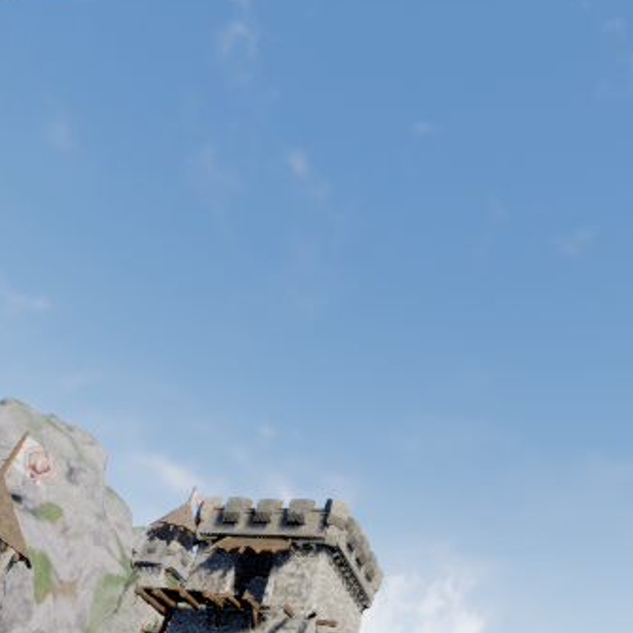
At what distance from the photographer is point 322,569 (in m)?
38.6

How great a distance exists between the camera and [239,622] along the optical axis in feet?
123

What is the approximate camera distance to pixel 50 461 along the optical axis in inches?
2014

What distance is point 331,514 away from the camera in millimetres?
40233

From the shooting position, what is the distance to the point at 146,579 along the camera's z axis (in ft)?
259

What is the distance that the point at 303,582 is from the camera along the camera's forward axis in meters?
38.1

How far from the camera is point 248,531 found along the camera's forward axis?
42.0 metres

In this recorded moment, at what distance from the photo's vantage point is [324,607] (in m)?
38.1

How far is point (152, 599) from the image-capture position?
133ft
